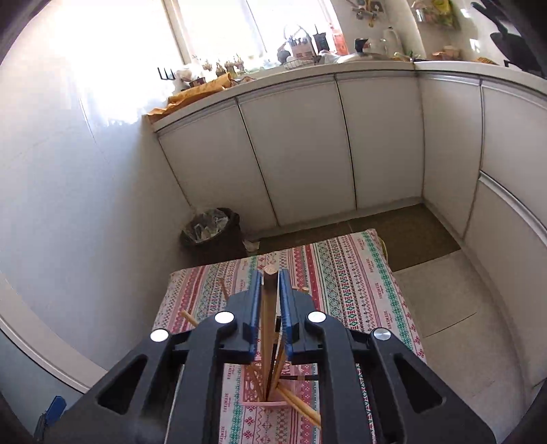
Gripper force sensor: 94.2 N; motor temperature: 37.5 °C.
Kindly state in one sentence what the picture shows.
The picture shows a black gripper with a wooden stick between its fingers above a pink holder on a striped cloth in a kitchen.
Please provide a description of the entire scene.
The scene is a kitchen in which a black gripper is positioned over a striped, patterned cloth, with a wooden stick upright between its fingers and other sticks around a pink holder. Behind it, pale cabinets run beneath a counter crowded with assorted items, and a dark bin with a bag stands near the cabinets. Light enters through a window above the counter.
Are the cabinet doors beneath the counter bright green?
No, they are white.
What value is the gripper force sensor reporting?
The gripper force sensor is reporting 94.2 N.
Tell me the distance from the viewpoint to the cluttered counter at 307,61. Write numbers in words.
ninety centimetres
